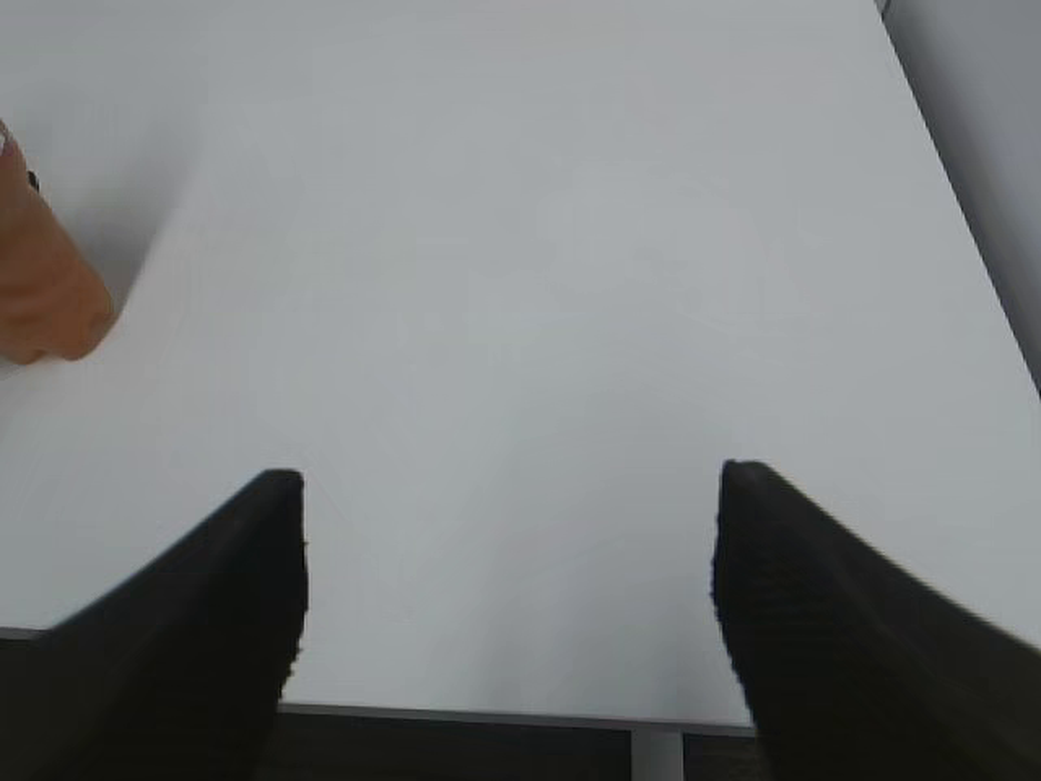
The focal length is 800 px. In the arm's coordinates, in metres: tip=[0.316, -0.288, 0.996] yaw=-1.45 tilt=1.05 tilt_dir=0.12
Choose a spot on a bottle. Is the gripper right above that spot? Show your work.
Bottle: at (39, 295)
Spot straight below the gripper: (507, 775)
Error right in the picture ≈ -0.228 m
Error up in the picture ≈ 0.208 m
Picture right, in the arm's axes = (cos(yaw), sin(yaw)) = (cos(-1.45), sin(-1.45)) = (0.121, -0.993)
Picture up, in the arm's axes = (-sin(yaw), cos(yaw)) = (0.993, 0.121)
Move = error right × picture right + error up × picture up = -0.228 × (0.121, -0.993) + 0.208 × (0.993, 0.121) = (0.179, 0.252) m
Goal = tip + move = (0.316, -0.288) + (0.179, 0.252) = (0.495, -0.036) m
Distance to move = √(0.179² + 0.252²) = 0.309 m
Lined up (within 0.02 m)? 0.309 ≥ 0.02, so no
